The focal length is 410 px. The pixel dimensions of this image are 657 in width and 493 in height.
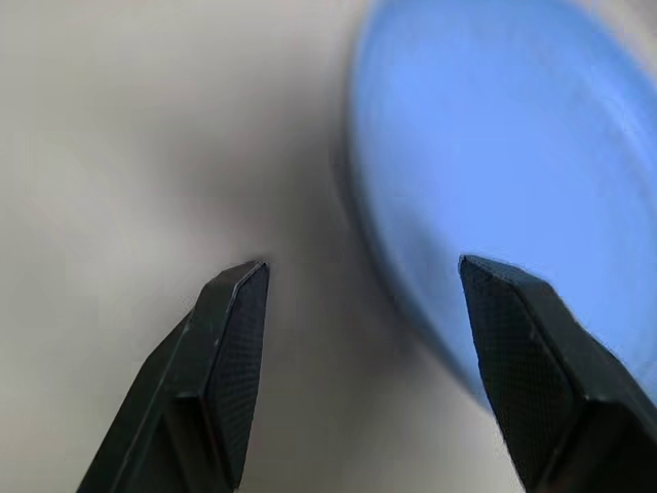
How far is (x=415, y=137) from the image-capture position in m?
0.143

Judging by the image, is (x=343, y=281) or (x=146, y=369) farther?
(x=343, y=281)

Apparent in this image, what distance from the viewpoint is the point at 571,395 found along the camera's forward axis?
5.9 cm

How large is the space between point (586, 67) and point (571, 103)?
0.024 metres

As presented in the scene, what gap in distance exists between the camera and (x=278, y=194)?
0.396ft

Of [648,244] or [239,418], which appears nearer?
[239,418]

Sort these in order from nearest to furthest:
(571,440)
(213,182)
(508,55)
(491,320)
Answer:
(571,440)
(491,320)
(213,182)
(508,55)

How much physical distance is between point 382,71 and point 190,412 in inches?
5.08

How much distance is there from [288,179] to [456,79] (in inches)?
3.62

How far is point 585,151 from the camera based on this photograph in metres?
0.201

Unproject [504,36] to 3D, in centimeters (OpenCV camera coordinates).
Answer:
(8.5, -9.8, 18.7)

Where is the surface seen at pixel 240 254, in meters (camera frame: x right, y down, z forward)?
(-0.022, 0.002, 0.110)

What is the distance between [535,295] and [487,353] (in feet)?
0.064

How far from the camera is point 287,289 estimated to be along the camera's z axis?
112 mm

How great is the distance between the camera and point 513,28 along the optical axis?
19.0 centimetres

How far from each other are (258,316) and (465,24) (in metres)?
0.161

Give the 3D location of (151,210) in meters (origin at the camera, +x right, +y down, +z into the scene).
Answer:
(-0.045, -0.009, 0.105)

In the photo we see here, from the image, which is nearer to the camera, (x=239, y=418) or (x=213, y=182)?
(x=239, y=418)

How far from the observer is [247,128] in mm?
124

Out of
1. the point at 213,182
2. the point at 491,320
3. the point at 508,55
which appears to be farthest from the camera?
the point at 508,55

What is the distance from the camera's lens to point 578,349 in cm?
6.3

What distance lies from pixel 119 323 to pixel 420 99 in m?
0.125

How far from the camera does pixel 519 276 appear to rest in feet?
0.266
